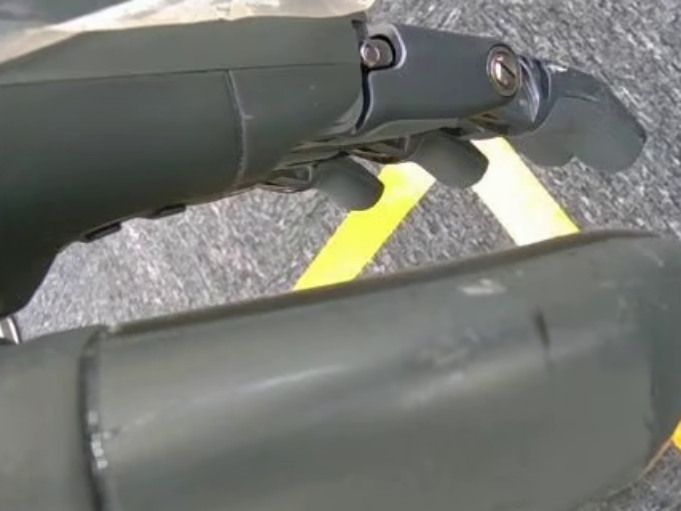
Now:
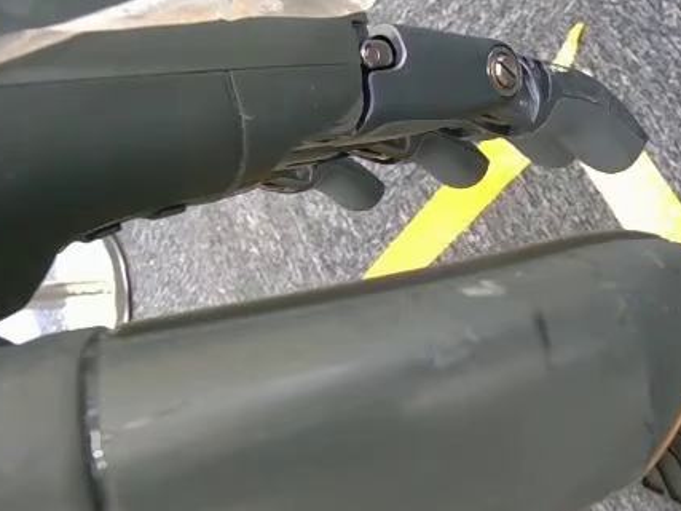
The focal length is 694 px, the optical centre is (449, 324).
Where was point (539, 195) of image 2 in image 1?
[438, 222]
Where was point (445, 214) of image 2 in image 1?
[349, 247]
